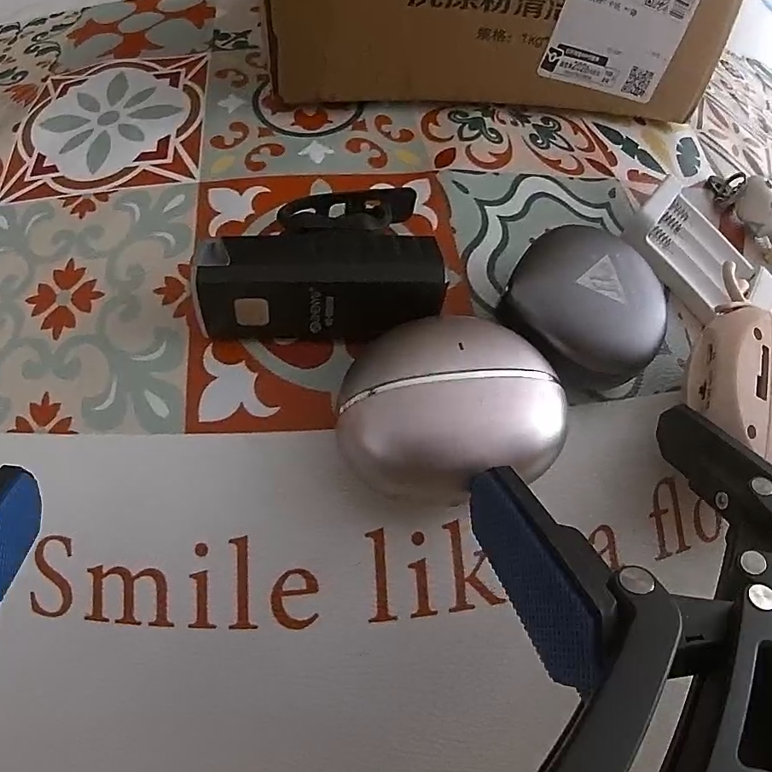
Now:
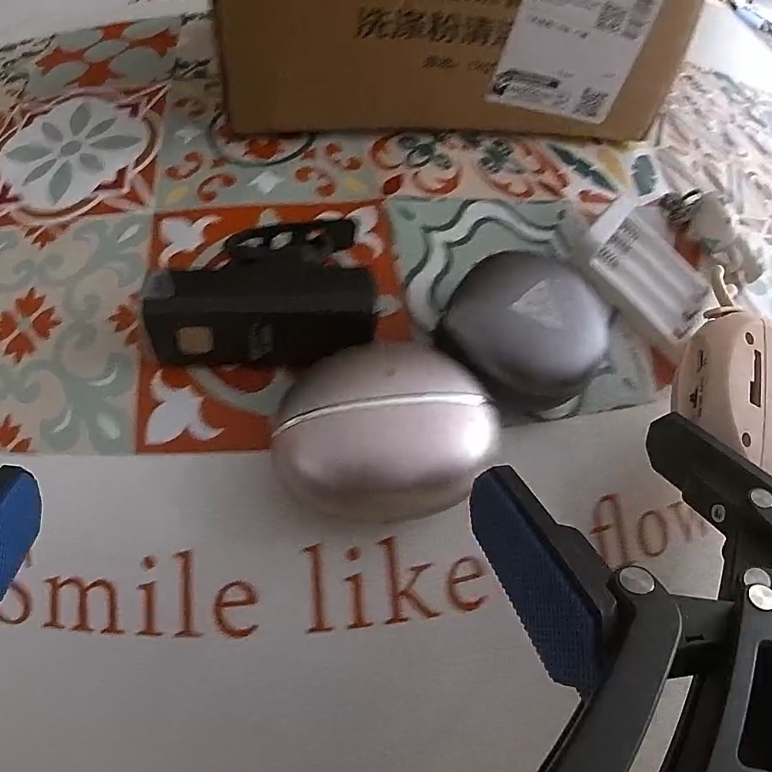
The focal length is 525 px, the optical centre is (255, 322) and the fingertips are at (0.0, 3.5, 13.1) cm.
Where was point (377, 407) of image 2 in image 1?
[444, 382]
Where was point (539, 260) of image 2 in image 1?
[599, 236]
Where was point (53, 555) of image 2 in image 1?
[96, 543]
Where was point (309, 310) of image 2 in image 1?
[371, 281]
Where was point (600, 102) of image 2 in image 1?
[647, 81]
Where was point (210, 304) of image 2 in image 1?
[266, 273]
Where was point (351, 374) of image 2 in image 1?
[416, 349]
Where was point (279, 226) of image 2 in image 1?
[333, 196]
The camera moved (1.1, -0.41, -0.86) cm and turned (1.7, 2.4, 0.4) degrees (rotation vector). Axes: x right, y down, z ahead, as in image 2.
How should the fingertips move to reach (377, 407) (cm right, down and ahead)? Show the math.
Match in image 1: (444, 382)
Lens distortion: too large to triangulate
Depth by eye ≈ 13.1 cm
Right of the camera = (x − centre x) × depth ÷ focal length = (377 − 255) × 13.1 ÷ 525 = 3.0 cm
Down from the camera = (y − centre y) × depth ÷ focal length = (407 − 322) × 13.1 ÷ 525 = 2.1 cm
From the fingertips = (right, down, depth) − fingertips = (3.0, 2.1, 13.1) − (0.0, 3.5, 13.1) = (3.0, -1.4, 0.0) cm
Would closing now pinch that exact spot? maybe
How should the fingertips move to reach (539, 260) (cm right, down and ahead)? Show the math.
Match in image 1: (599, 236)
Lens distortion: too large to triangulate
Depth by eye ≈ 15.8 cm
Right of the camera ≈ 9.6 cm
Down from the camera ≈ -2.1 cm
From the fingertips = (right, down, depth) − fingertips = (9.6, -2.1, 15.8) − (0.0, 3.5, 13.1) = (9.6, -5.6, 2.7) cm
Would closing now pinch that exact spot? no
